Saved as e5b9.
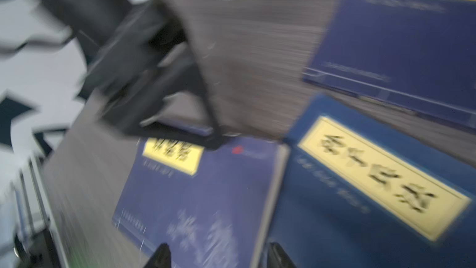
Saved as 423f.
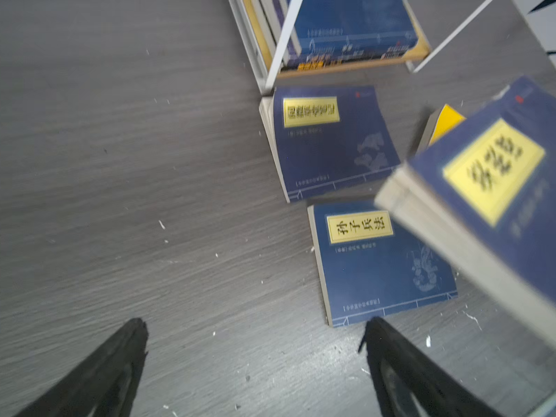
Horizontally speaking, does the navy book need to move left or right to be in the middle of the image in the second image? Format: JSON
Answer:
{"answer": "left"}
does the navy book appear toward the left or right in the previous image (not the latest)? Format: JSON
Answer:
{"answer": "right"}
